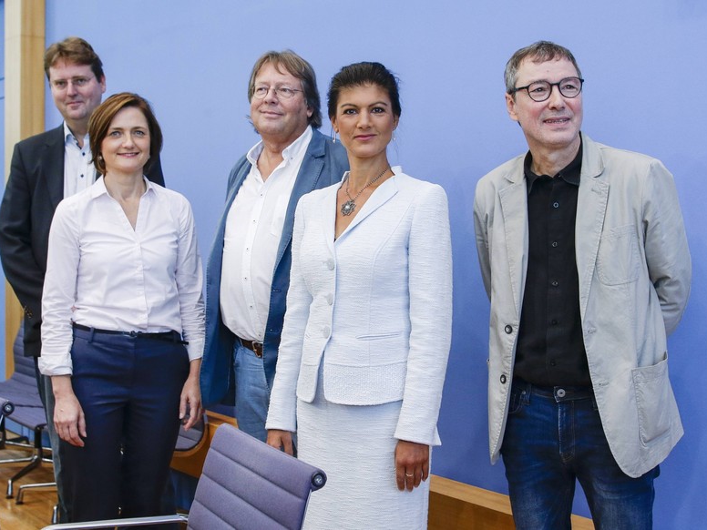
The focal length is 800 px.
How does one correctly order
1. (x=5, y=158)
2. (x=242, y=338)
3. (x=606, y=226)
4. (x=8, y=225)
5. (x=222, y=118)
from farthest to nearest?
(x=5, y=158), (x=222, y=118), (x=8, y=225), (x=242, y=338), (x=606, y=226)

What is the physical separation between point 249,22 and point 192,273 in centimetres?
148

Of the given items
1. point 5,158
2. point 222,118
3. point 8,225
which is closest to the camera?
point 8,225

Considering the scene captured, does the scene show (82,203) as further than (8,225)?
No

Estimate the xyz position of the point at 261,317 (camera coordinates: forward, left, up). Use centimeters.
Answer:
(236, 27, -15)

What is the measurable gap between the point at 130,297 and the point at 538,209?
124 centimetres

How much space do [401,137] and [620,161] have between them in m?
1.18

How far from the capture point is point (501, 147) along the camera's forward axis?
264 centimetres

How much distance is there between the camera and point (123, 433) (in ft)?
8.20

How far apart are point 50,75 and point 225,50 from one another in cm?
87

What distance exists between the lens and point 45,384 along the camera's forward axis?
2.92m

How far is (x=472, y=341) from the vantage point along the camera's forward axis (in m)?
2.76

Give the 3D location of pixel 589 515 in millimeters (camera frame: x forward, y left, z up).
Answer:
(2479, -723, -770)

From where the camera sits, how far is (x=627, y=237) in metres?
1.84

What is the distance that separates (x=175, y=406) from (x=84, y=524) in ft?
2.34

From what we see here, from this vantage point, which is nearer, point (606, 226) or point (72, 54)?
point (606, 226)

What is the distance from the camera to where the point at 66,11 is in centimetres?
476

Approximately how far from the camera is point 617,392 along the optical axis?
1804 millimetres

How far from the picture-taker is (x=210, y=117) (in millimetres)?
3846

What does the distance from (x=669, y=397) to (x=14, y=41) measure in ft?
14.4

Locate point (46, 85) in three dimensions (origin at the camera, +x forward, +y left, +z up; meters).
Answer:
(4.93, 1.88, 1.11)

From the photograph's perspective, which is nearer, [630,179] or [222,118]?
[630,179]

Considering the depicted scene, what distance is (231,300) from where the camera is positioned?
2.42 metres
